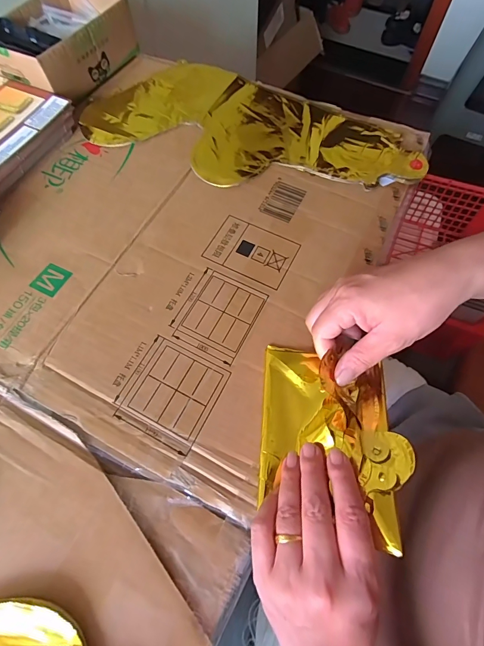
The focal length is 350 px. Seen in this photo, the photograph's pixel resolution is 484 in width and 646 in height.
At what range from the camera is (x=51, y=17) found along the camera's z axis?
1.678 feet

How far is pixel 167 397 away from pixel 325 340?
14.7 centimetres

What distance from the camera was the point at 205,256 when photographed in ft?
1.224

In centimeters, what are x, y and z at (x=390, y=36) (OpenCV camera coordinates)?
(92.8, -180.2, 217.4)

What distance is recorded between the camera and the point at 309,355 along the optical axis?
1.082 feet

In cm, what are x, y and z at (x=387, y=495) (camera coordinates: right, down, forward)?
(9.7, 11.5, 23.6)

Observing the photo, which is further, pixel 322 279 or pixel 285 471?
pixel 322 279

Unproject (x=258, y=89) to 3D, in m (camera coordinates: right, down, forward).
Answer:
(0.024, -0.334, 0.492)

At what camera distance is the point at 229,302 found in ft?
1.149

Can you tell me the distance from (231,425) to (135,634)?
0.506 ft

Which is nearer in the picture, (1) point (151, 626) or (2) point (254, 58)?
(1) point (151, 626)

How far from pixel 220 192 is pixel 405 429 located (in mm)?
367

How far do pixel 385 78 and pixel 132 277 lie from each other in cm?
244.4

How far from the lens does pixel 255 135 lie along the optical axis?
1.468 feet

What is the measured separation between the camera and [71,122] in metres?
0.457

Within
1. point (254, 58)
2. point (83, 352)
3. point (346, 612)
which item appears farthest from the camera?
point (254, 58)

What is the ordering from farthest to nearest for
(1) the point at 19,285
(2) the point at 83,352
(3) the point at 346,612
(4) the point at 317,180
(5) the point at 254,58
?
1. (5) the point at 254,58
2. (4) the point at 317,180
3. (1) the point at 19,285
4. (2) the point at 83,352
5. (3) the point at 346,612

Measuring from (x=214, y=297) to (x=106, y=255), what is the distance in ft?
0.424

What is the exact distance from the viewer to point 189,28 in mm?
1089

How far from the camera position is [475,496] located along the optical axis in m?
0.294

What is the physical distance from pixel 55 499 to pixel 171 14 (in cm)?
134.1

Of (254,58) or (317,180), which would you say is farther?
(254,58)

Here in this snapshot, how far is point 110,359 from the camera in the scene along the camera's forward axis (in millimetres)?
322
